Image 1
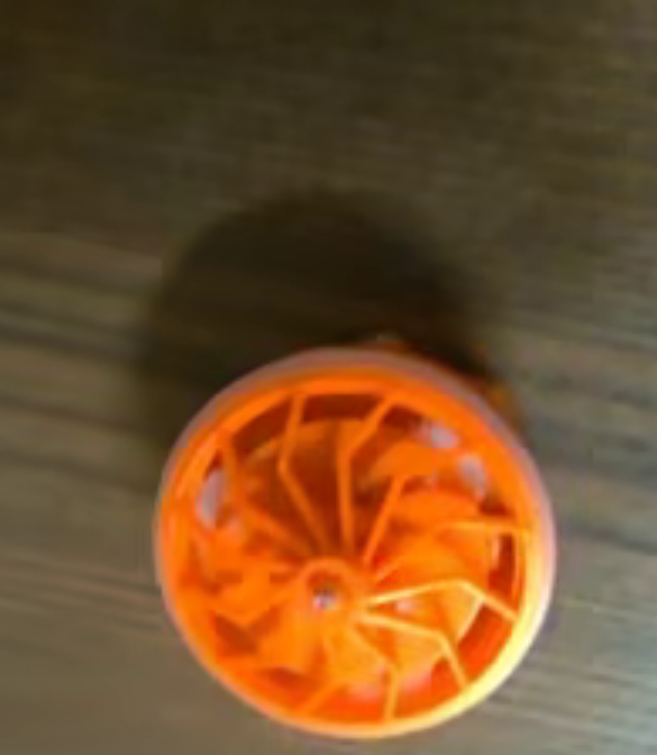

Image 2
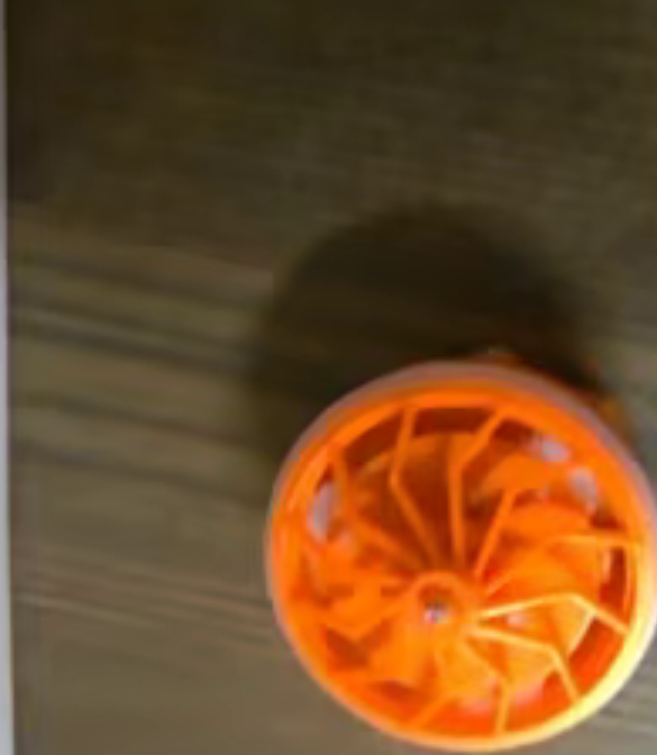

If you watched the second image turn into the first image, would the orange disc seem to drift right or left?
Left
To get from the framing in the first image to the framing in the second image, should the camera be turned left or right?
Left
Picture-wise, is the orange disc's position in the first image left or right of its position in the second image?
Left
